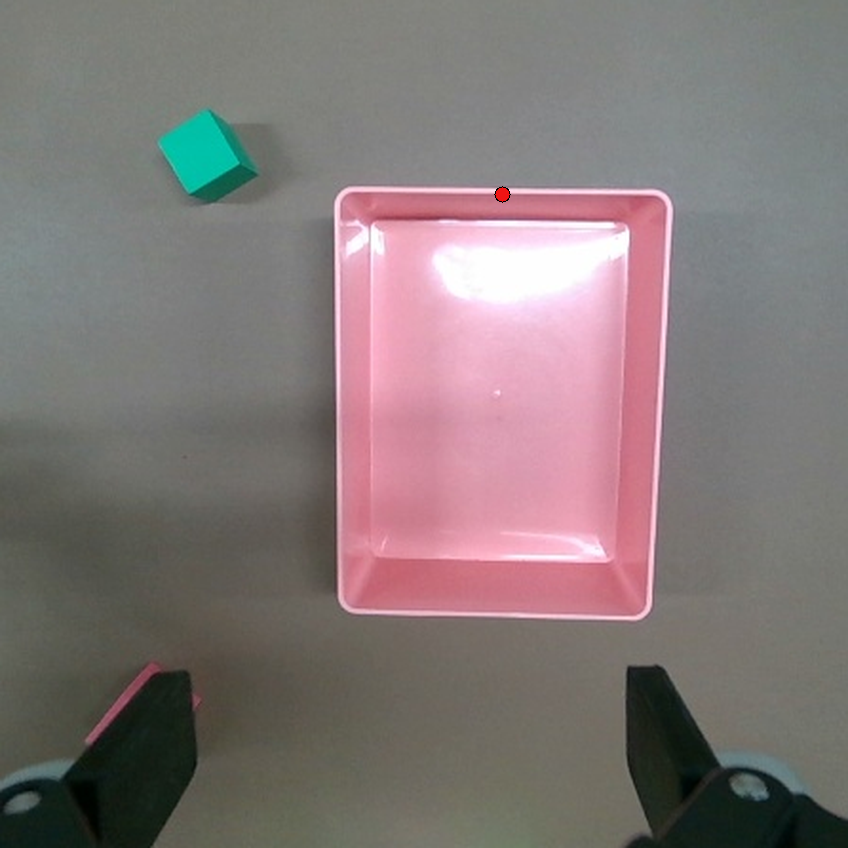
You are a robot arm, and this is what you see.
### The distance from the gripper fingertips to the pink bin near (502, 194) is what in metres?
0.426

